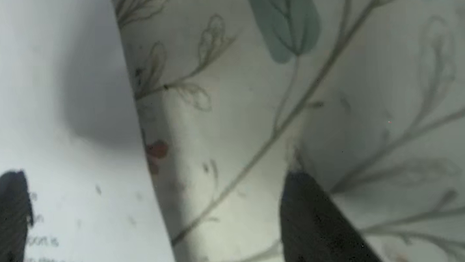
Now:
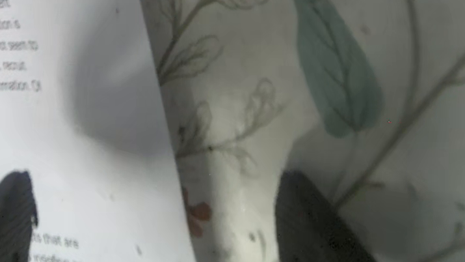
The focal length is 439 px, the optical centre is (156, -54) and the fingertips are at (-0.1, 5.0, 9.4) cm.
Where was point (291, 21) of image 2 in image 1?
out of view
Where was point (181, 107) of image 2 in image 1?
[138, 50]
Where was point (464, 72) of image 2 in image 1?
out of view
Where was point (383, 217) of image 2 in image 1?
[322, 134]
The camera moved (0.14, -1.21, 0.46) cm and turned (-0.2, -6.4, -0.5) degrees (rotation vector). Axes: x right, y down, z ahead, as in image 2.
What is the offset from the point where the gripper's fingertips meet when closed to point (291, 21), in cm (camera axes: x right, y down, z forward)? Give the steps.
Same point in image 1: out of view, so can't triangulate
Estimated depth ≈ 9.1 cm
Right of the camera = (x - centre x) · depth / focal length = (291 - 156) · 9.1 / 439 = 2.8 cm
Down from the camera = (y - centre y) · depth / focal length = (21 - (-54)) · 9.1 / 439 = 1.6 cm
From the fingertips = (right, down, depth) - fingertips = (2.8, 1.6, 9.1) - (-0.1, 5.0, 9.4) = (2.9, -3.4, -0.3) cm
Between the fingers? no
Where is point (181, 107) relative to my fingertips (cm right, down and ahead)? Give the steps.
Same point in image 1: (138, 50)
Lens distortion: small
With the camera's turn undone = (138, 50) rotated by (0.2, 6.4, 0.5) degrees = (186, 49)
Disparity in y = 49 - 107 = -58 px
Pixels from centre = 49 - (-54) = 103 px
Depth = (focal length · move down - pixels from centre · move ahead) / disparity = (439 · (-1.21) - 103 · 0.46) / (-58) = (-531.19 - 47.38) / (-58) = -578.57 / (-58) = 10.0 cm
Right of the camera ≈ 0.6 cm
Down from the camera ≈ 3.4 cm
From the fingertips = (right, down, depth) - fingertips = (0.6, 3.4, 10.0) - (-0.1, 5.0, 9.4) = (0.7, -1.6, 0.6) cm
Between the fingers? maybe
